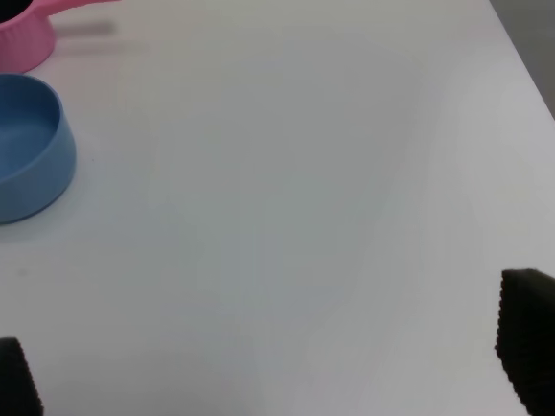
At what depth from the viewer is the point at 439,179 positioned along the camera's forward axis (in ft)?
1.47

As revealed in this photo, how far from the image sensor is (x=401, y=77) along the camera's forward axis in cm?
52.6

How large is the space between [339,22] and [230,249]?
28.7 centimetres

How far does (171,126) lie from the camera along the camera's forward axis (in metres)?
0.49

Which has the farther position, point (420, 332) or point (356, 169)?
point (356, 169)

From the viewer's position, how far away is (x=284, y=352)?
36.3 centimetres

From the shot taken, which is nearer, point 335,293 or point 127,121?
point 335,293

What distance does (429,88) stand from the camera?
1.689 ft

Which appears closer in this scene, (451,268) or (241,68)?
(451,268)

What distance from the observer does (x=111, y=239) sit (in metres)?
0.42

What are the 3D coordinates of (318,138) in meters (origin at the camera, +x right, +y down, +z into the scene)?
(0.034, -0.057, 0.480)

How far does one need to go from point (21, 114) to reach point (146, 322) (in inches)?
8.65

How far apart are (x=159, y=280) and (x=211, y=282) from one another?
1.39 inches

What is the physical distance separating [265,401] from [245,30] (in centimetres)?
37.0

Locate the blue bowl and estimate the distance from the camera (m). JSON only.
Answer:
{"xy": [14, 152], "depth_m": 0.472}

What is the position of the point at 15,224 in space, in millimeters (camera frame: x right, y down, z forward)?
(-190, 12, 431)

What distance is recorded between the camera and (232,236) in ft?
1.38

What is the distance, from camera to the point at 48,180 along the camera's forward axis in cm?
42.2
